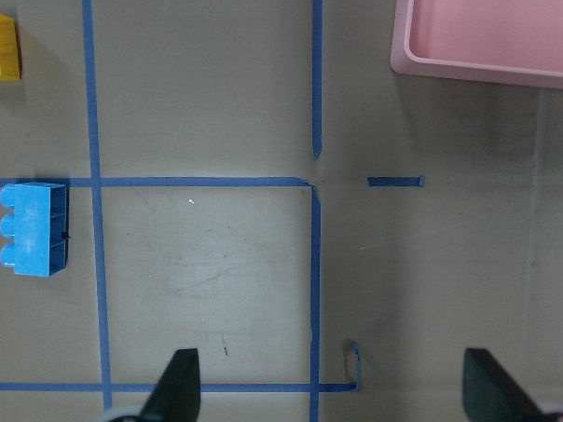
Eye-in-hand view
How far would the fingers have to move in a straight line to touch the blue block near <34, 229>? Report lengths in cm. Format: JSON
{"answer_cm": 40.6}
